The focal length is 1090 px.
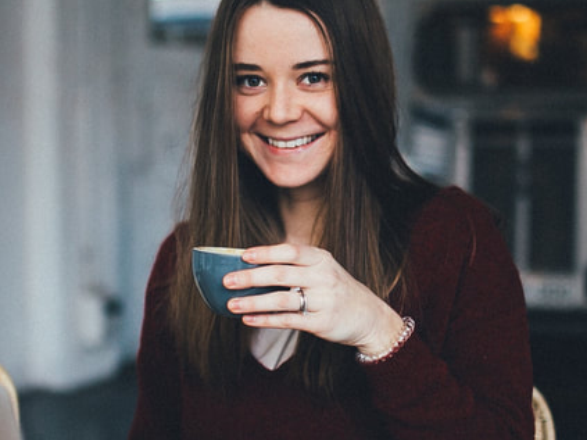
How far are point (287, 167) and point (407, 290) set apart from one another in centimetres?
20

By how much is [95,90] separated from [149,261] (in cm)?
104

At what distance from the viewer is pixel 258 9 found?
1.29 meters

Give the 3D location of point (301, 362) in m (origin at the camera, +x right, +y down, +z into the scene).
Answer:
(0.01, 0.17, 1.27)

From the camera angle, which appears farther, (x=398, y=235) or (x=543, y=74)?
(x=543, y=74)

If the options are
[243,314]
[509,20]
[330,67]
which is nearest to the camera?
[243,314]

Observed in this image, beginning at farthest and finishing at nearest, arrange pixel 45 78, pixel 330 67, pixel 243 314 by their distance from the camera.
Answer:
pixel 45 78 → pixel 330 67 → pixel 243 314

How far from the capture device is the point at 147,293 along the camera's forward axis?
4.81ft

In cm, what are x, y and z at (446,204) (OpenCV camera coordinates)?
(19, -2, 135)

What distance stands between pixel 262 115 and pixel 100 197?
362 cm

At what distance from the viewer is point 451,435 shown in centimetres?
110

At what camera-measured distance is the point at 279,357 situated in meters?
1.32

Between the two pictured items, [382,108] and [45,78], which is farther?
[45,78]

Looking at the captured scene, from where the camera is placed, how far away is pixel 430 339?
1286mm

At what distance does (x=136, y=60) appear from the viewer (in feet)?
17.3

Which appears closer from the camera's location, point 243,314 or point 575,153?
point 243,314

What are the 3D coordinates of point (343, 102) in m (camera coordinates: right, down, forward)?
(0.06, -0.14, 1.29)

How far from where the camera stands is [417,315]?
129 cm

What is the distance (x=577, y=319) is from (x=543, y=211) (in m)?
0.53

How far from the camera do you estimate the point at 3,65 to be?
4459mm

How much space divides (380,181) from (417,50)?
4.39 metres

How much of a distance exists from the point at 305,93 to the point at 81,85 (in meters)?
3.56

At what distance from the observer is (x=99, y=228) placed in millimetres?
4795
